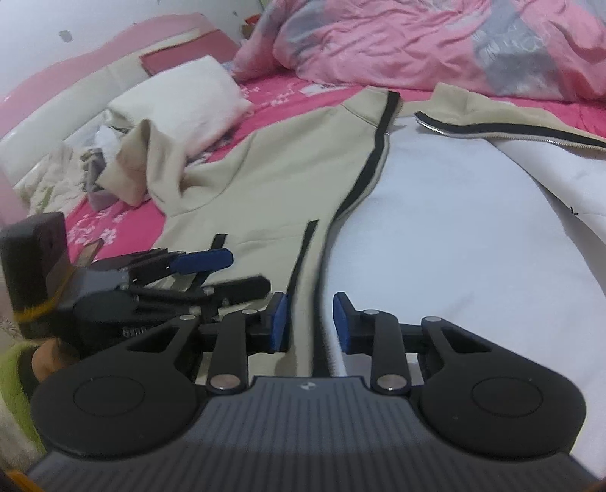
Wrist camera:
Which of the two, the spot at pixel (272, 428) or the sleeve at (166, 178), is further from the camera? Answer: The sleeve at (166, 178).
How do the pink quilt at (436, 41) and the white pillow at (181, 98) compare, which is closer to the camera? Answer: The pink quilt.
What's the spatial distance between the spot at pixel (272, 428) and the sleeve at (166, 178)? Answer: ~404 millimetres.
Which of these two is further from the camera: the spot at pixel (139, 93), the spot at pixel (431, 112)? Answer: The spot at pixel (139, 93).
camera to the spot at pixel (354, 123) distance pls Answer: ~370 millimetres.
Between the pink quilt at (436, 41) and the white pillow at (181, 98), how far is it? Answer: ~529 millimetres.
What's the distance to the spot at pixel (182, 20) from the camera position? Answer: ~1136 millimetres.
